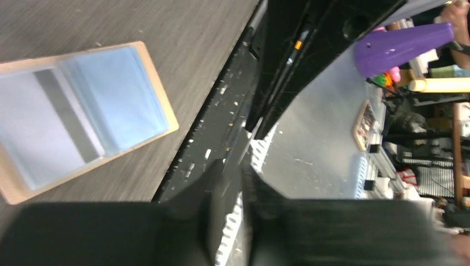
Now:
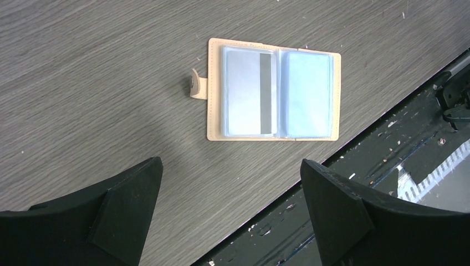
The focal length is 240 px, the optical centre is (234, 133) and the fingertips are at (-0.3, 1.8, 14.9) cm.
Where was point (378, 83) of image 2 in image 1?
[196, 57]
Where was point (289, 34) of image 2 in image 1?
[68, 35]
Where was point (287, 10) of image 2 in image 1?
[51, 7]
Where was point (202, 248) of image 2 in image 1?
out of view
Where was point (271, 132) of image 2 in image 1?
[98, 155]
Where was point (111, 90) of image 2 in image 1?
out of view
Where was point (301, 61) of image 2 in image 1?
[98, 63]
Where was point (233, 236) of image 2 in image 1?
out of view
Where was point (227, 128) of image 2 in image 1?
[33, 179]
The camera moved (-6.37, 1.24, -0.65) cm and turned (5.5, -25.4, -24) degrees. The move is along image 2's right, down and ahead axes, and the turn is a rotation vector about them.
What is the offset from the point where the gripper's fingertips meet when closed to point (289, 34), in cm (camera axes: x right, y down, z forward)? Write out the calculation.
In image 1: (68, 35)
Lens distortion: small
With the camera's turn undone = (68, 35) rotated by (-5.5, 25.4, 24) degrees = (234, 43)
Disparity in x = 234 − 289 = -55 px
Pixels from centre = 234 − 234 = 0 px
Depth = (focal length × move right − pixels from centre × move ahead) / disparity = (240 × (-6.37) − 0 × (-0.65)) / (-55) = (-1528.8 − 0) / (-55) = -1528.8 / (-55) = 27.8 cm
Right of the camera = (x − centre x) × depth / focal length = (289 − 234) × 27.8 / 240 = 6.4 cm
Down from the camera = (y − centre y) × depth / focal length = (34 − 133) × 27.8 / 240 = -11.5 cm
From the fingertips = (right, down, depth) − fingertips = (6.4, -11.5, 27.8) − (-0.3, 1.8, 14.9) = (6.7, -13.3, 12.9) cm
Between the fingers? no
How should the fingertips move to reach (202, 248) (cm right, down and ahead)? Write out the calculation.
In image 1: out of view, so can't triangulate
Estimated depth ≈ 24.8 cm
Right of the camera = (x − centre x) × depth / focal length = (202 − 234) × 24.8 / 240 = -3.3 cm
Down from the camera = (y − centre y) × depth / focal length = (248 − 133) × 24.8 / 240 = 11.9 cm
From the fingertips = (right, down, depth) − fingertips = (-3.3, 11.9, 24.8) − (-0.3, 1.8, 14.9) = (-3.0, 10.1, 9.9) cm
Between the fingers? no
